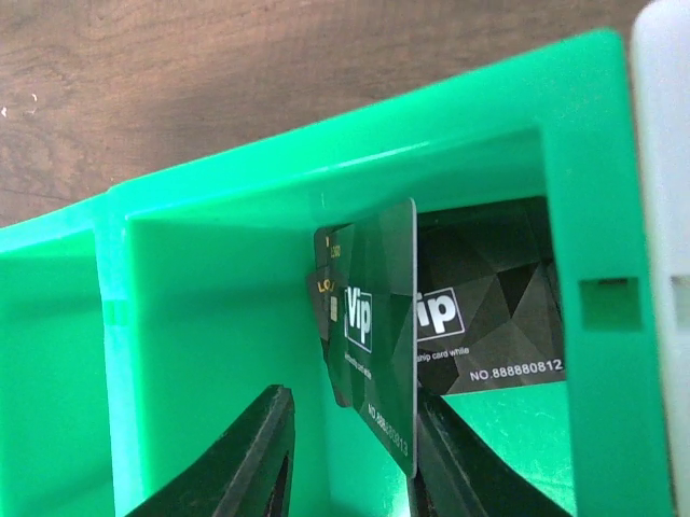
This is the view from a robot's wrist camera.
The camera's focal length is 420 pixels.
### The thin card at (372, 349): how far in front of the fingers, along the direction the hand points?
17 mm in the pointing direction.

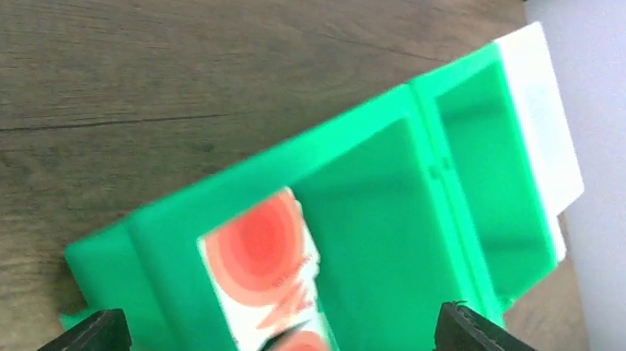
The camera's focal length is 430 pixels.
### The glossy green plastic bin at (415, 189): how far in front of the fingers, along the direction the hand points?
76 mm in the pointing direction.

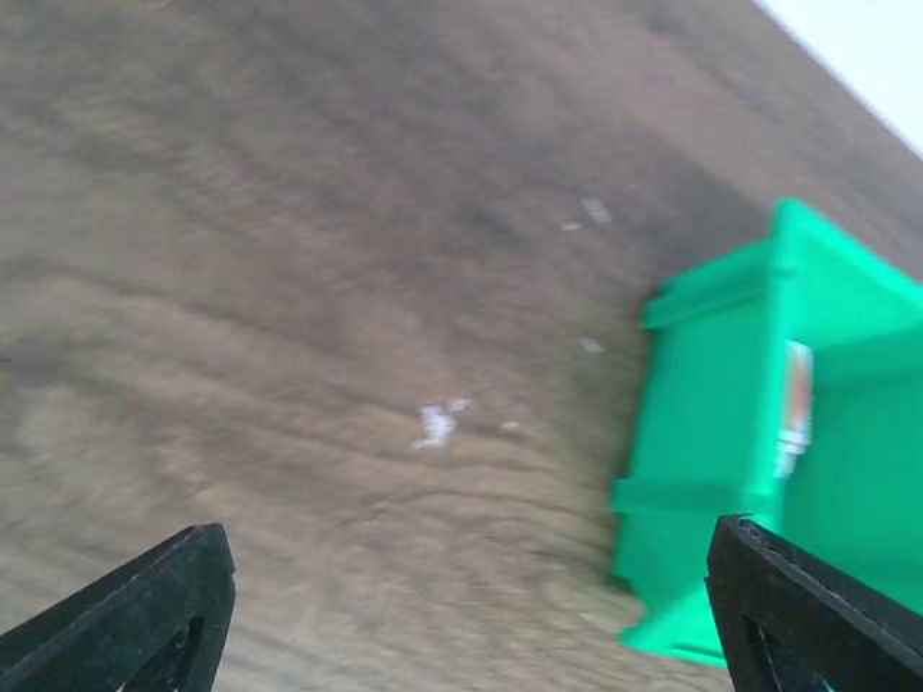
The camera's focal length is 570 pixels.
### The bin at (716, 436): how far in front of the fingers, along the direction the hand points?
111 mm in the pointing direction.

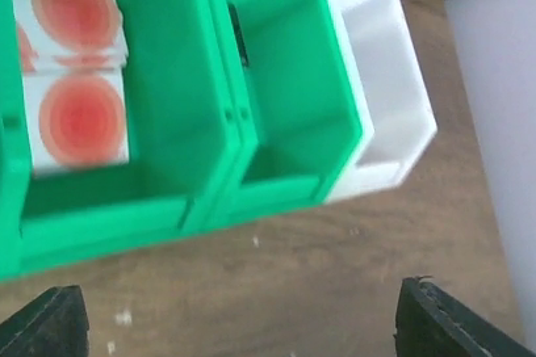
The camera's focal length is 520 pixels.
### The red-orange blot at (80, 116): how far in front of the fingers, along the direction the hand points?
185 mm in the pointing direction.

